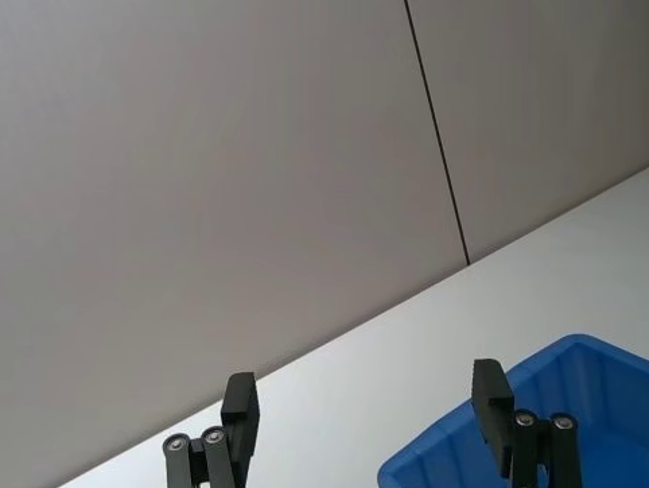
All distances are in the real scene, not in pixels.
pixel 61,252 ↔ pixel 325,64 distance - 12 inches.
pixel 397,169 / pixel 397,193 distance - 1 inch.
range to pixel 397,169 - 23 inches.
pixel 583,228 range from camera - 25 inches.
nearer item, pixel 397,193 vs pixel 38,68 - Pixel 38,68.
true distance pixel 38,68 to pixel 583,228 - 24 inches.
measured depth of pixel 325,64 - 21 inches.
